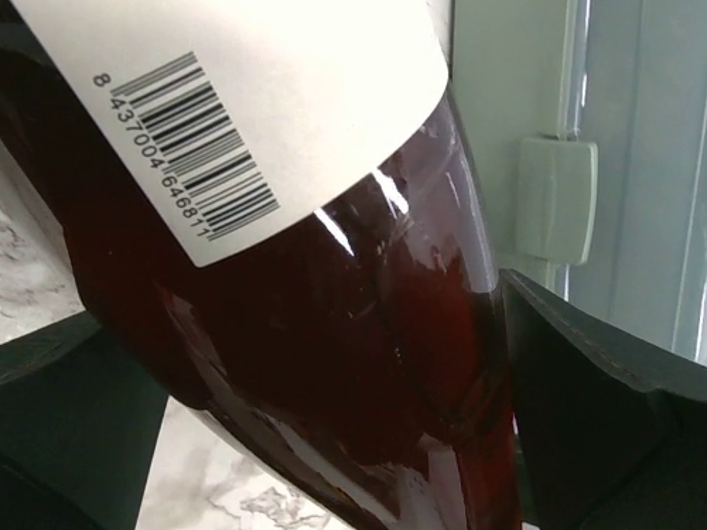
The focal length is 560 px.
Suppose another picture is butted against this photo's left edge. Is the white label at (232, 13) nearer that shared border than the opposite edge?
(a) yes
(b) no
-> a
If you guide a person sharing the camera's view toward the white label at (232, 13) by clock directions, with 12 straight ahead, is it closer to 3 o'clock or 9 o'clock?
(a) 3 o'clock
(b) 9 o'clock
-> b
